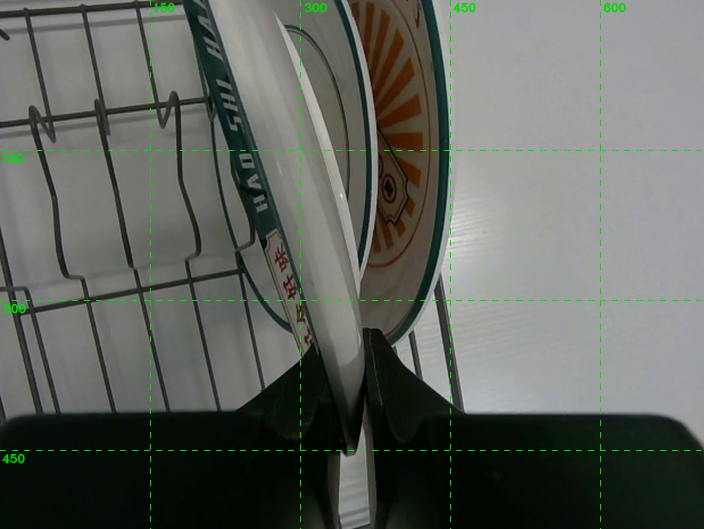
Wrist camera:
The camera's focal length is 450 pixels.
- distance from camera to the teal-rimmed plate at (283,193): 9.4 centimeters.
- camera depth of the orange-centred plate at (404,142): 17.7 centimeters.
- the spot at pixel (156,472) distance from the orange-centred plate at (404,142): 16.2 centimeters.
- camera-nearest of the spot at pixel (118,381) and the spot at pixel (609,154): The spot at pixel (118,381).
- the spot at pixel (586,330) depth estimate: 35.6 centimeters.
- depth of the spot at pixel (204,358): 30.4 centimeters.
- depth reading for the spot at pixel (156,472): 3.1 centimeters.
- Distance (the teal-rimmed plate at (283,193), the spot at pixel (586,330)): 33.8 centimeters.
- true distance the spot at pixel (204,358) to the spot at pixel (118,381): 5.6 centimeters.
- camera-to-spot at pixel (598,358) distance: 35.8 centimeters.
